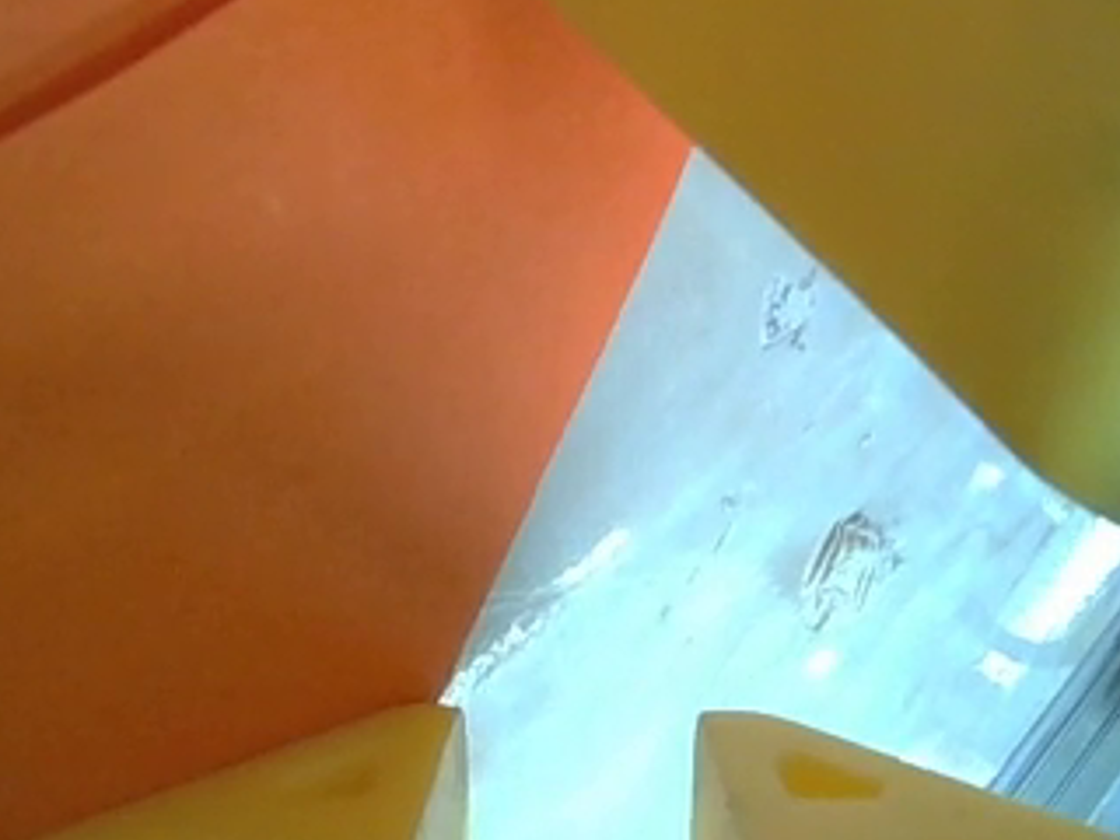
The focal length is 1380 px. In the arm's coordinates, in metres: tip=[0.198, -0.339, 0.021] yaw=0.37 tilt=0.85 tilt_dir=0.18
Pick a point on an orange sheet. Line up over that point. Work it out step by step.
Orange sheet: pixel (96, 470)
Going straight down, the gripper lands at: (484, 698)
Gap right in the picture ≈ -0.022 m
Gap up in the picture ≈ 0.037 m
Picture right, in the arm's axes = (cos(yaw), sin(yaw)) = (cos(0.37), sin(0.37)) = (0.932, 0.362)
Picture up, in the arm's axes = (-sin(yaw), cos(yaw)) = (-0.362, 0.932)
Move = gap right × picture right + gap up × picture up = -0.022 × (0.932, 0.362) + 0.037 × (-0.362, 0.932) = (-0.034, 0.027) m
Target = tip + move = (0.198, -0.339) + (-0.034, 0.027) = (0.164, -0.312) m
Distance to move = √((-0.034)² + 0.027²) = 0.043 m
Lined up already (within 0.02 m)? 0.043 ≥ 0.02, so no
